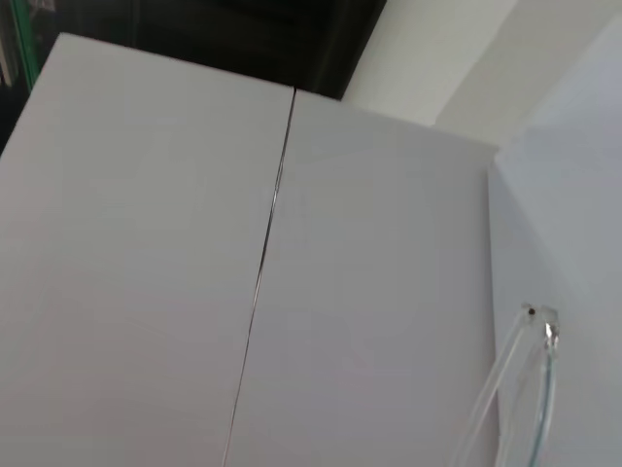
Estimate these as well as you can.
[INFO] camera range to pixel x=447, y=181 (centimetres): 93.9
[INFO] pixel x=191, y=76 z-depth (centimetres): 89.0
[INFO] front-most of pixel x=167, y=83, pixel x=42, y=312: pixel x=42, y=312
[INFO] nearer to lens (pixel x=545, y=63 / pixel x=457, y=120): pixel x=545, y=63
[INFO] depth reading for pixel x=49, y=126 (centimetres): 80.9
